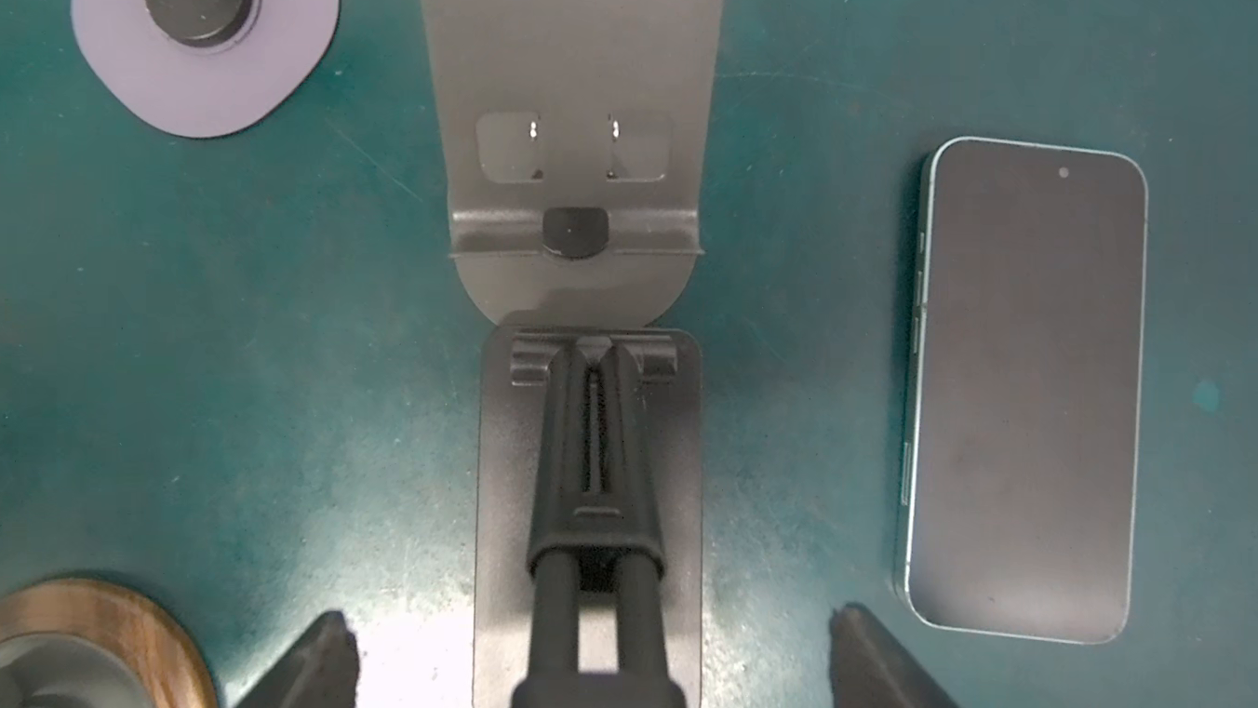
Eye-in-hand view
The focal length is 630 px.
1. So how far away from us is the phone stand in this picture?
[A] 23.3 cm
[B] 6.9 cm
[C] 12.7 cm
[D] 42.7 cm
C
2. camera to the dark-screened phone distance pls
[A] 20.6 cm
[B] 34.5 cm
A
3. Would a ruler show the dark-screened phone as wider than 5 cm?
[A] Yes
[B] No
A
